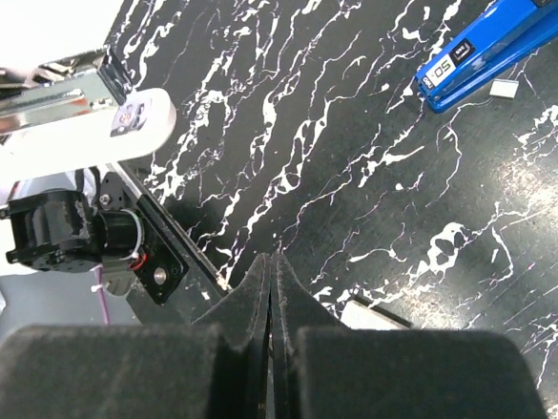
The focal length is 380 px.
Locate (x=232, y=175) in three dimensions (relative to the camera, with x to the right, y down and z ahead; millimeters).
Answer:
(-52, -38, 419)

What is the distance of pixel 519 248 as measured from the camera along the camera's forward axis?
0.28 m

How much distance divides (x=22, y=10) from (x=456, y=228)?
612 mm

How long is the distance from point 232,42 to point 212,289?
0.28 meters

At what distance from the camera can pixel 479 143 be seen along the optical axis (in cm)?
29.5

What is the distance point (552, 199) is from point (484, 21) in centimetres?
13.5

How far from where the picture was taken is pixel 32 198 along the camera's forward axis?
375 millimetres

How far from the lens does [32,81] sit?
111 millimetres

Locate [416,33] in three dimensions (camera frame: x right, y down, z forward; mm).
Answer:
(119, -152, 324)

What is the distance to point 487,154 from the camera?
0.29 meters

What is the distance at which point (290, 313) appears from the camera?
8.7 centimetres

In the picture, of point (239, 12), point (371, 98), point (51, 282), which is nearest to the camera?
point (371, 98)

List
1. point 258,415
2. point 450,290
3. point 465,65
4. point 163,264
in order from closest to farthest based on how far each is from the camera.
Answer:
point 258,415
point 465,65
point 450,290
point 163,264

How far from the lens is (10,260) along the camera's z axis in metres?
0.35

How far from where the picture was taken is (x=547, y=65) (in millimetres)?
275

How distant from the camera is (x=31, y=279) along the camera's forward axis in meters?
0.64

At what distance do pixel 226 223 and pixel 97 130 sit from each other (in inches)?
11.82

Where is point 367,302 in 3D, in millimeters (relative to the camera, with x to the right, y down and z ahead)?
(80, 83, 336)

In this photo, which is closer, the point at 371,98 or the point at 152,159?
the point at 371,98

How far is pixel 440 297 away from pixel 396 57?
21.0 cm

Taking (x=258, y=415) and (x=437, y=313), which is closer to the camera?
(x=258, y=415)

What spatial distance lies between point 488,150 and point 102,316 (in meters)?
0.52

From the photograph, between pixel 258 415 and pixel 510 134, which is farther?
pixel 510 134
